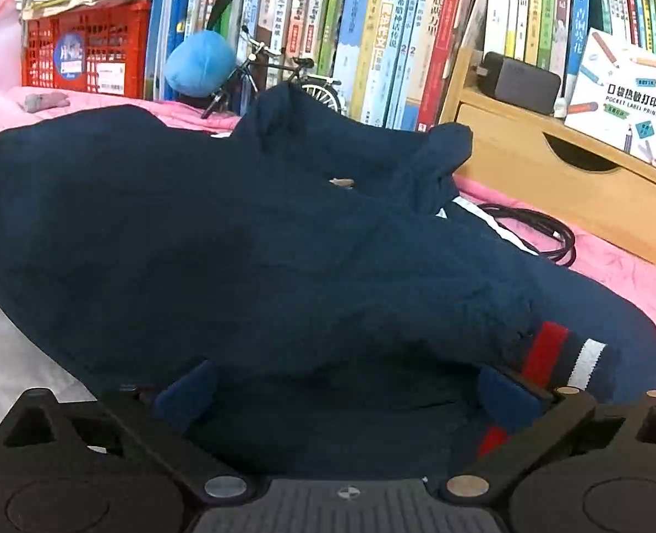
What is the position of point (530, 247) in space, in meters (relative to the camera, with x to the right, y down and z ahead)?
(0.131, -0.013, 0.245)

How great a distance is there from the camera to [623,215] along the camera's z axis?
287 millimetres

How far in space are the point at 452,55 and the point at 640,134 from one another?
177 mm

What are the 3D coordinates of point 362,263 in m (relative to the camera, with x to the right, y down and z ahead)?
(0.014, -0.001, 0.172)

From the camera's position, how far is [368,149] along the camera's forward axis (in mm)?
310

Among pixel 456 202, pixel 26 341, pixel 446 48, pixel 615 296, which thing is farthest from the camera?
pixel 446 48

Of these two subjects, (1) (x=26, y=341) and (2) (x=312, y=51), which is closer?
(1) (x=26, y=341)

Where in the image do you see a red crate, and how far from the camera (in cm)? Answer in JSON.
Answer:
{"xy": [87, 49], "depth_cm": 45.0}

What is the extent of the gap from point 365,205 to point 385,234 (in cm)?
2.4

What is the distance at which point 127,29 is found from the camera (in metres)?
0.404

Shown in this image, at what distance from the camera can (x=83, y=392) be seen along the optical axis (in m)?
0.123

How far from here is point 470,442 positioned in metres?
0.117

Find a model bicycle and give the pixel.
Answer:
[320,92]

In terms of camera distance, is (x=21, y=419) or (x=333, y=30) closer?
(x=21, y=419)

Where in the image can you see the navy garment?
(229, 248)

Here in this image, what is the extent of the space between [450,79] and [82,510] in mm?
373

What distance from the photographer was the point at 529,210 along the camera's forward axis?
1.027 feet

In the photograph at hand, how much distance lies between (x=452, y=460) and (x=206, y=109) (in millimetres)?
408

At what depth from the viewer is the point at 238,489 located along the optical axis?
0.055 metres

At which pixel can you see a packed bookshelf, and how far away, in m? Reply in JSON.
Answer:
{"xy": [394, 27], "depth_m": 0.349}

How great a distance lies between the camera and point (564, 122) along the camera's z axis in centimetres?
30.1

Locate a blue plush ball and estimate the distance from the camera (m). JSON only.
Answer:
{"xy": [200, 62], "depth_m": 0.370}

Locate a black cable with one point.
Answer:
(542, 226)
